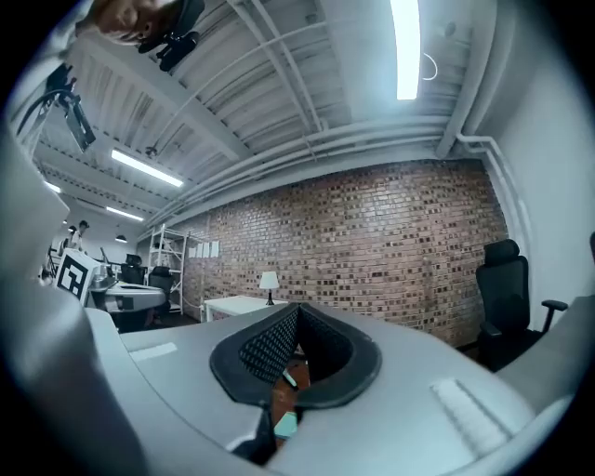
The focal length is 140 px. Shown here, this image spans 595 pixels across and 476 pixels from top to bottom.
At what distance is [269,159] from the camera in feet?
7.114

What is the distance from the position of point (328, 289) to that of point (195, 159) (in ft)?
10.083

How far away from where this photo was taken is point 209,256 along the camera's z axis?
7.850ft

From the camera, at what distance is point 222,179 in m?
2.268

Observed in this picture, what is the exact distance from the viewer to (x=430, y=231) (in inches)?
47.04

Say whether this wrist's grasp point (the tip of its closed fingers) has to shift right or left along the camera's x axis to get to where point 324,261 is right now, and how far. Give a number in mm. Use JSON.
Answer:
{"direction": "right", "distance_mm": 302}

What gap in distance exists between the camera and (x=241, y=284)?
1.954 metres

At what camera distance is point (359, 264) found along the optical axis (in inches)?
56.28

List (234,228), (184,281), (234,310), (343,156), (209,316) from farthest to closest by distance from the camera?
(184,281) → (234,228) → (343,156) → (209,316) → (234,310)

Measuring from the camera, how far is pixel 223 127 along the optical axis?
1.550 metres

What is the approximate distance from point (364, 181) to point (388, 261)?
3.275 ft

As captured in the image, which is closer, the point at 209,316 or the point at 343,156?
the point at 209,316

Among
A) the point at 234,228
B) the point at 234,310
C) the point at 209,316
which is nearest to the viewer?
the point at 234,310

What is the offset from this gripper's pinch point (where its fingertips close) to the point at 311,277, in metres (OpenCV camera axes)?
(0.155, 0.447, 1.487)

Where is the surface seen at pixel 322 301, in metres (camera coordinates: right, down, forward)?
(0.257, 0.753, 1.481)

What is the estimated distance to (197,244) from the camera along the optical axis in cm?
265.8

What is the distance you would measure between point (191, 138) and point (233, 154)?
82.4 cm

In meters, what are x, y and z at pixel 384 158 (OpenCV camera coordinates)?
(1.131, -1.012, 1.571)

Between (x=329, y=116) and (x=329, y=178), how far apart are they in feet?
2.781

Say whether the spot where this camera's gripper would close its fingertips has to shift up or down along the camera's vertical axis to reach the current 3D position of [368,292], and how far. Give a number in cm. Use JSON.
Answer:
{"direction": "down", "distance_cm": 55.1}

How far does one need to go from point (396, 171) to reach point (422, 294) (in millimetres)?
1454

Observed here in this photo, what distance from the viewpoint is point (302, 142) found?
1494mm

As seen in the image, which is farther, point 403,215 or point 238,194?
point 238,194

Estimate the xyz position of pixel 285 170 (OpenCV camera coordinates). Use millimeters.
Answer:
(-212, -1022, 2127)

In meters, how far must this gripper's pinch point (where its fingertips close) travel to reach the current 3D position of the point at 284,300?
1.728

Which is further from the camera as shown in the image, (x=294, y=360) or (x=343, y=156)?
(x=343, y=156)

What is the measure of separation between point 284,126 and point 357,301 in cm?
240.8
